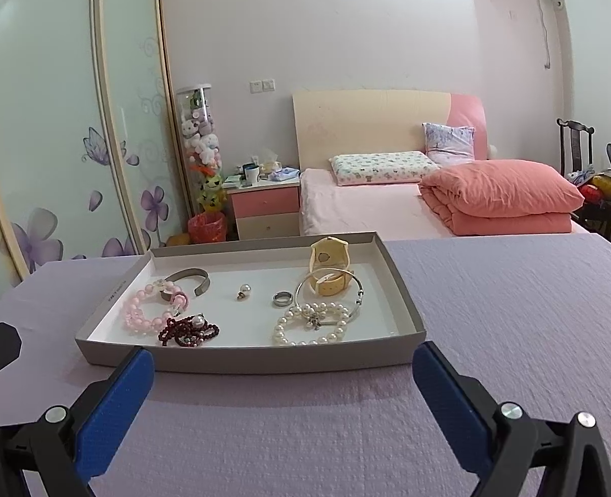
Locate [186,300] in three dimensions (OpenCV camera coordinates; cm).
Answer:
(-13.7, 5.9, 33.9)

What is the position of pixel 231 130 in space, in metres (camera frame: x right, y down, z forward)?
(-0.531, -0.864, 2.120)

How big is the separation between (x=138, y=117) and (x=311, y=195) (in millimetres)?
1138

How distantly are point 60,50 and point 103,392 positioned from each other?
1.52 meters

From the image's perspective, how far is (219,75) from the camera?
1942mm

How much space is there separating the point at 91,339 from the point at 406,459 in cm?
31.2

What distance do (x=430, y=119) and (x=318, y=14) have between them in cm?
111.8

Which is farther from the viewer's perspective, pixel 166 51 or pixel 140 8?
pixel 166 51

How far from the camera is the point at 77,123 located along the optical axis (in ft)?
3.35

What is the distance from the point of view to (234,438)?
190 mm

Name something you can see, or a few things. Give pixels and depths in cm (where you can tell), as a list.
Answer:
- shallow grey tray (265, 359): 23.4 cm
- tiny charm (243, 290): 35.2 cm
- lilac tablecloth (512, 313): 28.0 cm
- pink bead bracelet (143, 311)
- pearl bracelet (310, 326)
- small ring (282, 298)

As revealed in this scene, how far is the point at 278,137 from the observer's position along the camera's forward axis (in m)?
2.15

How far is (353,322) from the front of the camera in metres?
0.30

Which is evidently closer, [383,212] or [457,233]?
[457,233]

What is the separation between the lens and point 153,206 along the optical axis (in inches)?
68.59

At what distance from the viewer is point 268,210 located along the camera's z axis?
2.02 meters

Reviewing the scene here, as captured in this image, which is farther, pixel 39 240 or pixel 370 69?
pixel 370 69

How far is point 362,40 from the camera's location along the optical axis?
1.86 meters
